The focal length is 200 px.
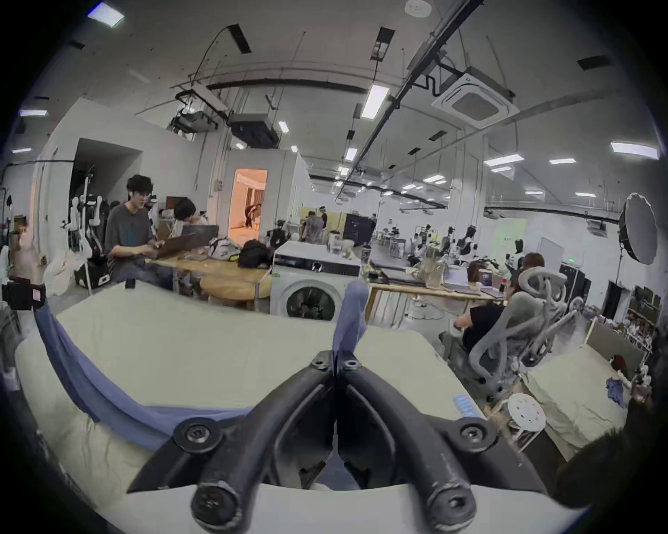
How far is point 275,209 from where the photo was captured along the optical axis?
229.38 inches

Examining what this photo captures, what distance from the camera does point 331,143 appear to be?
24.290 feet

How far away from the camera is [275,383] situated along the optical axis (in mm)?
570

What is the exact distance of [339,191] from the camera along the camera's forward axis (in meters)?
7.884

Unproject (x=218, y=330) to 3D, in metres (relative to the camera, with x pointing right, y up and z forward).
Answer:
(-0.527, -0.290, 0.778)

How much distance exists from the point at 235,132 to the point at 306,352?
5.695 m

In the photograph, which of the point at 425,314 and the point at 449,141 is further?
the point at 449,141

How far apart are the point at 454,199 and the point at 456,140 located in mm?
1930

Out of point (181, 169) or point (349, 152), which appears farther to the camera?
point (349, 152)

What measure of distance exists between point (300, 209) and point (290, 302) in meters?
6.321

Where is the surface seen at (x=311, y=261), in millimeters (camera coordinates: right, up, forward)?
(-142, 36, 1277)

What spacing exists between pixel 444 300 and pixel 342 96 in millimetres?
6418

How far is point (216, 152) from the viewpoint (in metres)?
4.555

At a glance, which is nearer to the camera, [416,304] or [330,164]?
[416,304]

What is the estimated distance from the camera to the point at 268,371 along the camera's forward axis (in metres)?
0.624

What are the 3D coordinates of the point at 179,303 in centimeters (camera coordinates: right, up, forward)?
(-87.6, -20.7, 88.9)

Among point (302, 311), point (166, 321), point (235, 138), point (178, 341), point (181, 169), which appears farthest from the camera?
point (235, 138)

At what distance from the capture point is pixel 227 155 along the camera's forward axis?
5064 mm

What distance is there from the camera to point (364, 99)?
4771mm

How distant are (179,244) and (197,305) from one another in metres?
0.527

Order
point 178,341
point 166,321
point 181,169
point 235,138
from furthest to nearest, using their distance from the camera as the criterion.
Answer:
point 235,138 → point 181,169 → point 166,321 → point 178,341

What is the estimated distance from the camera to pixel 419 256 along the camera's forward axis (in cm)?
623.8

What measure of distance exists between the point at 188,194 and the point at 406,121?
24.502ft
